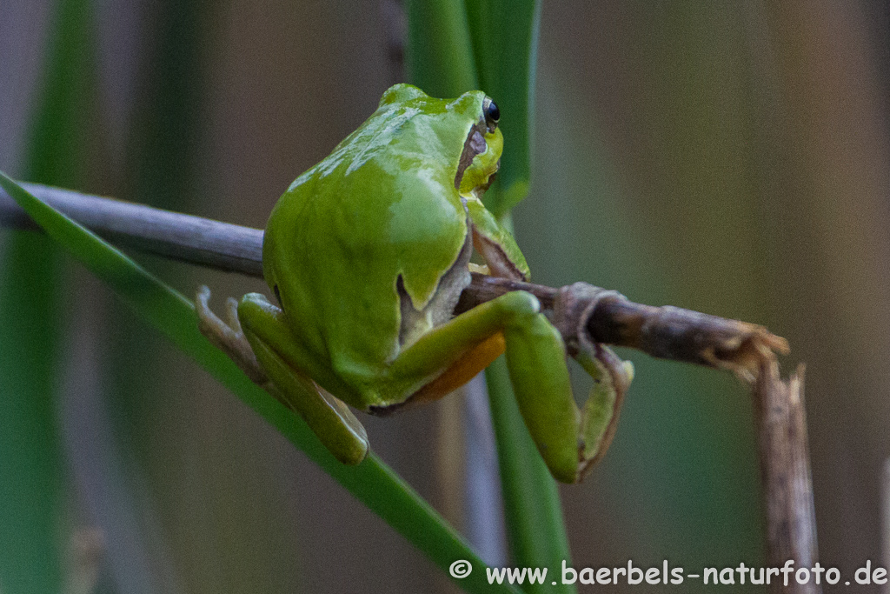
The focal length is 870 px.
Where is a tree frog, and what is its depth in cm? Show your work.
Pixel: (402, 288)
Endpoints: (309, 170), (562, 480)
Size in pixels = √((562 − 309)² + (480 − 170)²) = 400 px
Actual size ≈ 4.1 cm
Distance from the camera = focal length × actual size / size in pixels = 870 × 4.1 / 400 = 8.9 cm
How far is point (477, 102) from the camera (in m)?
0.102
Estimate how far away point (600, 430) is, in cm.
8.4
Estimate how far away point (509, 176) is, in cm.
10.0
